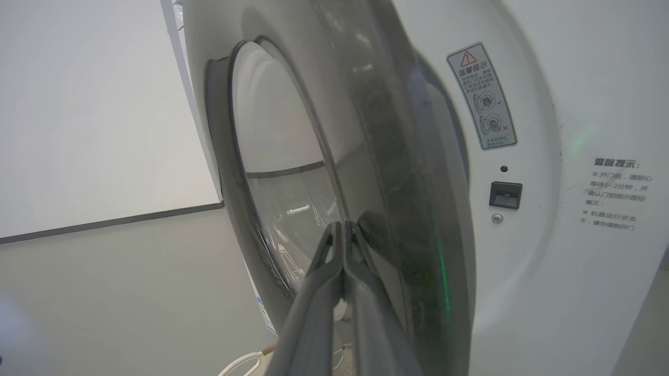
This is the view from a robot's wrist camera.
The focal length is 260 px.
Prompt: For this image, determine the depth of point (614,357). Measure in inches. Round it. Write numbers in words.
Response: seven inches

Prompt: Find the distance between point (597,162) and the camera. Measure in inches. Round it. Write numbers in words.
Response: six inches

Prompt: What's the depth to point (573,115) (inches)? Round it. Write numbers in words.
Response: six inches

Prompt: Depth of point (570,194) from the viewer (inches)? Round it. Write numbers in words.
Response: six inches

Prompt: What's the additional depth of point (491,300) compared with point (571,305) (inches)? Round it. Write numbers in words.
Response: two inches

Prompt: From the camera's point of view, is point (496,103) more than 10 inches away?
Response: no

